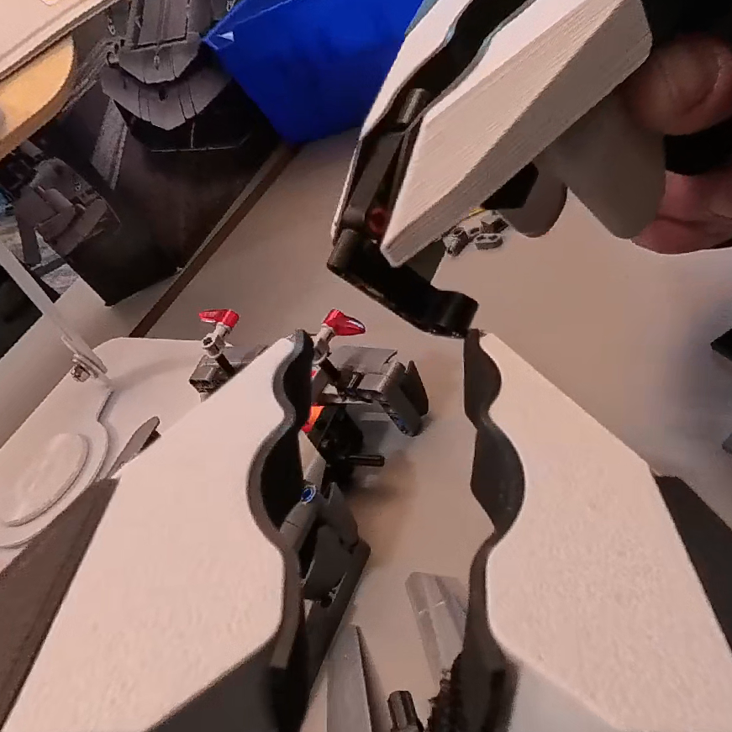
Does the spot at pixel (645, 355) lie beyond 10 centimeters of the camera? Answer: Yes.
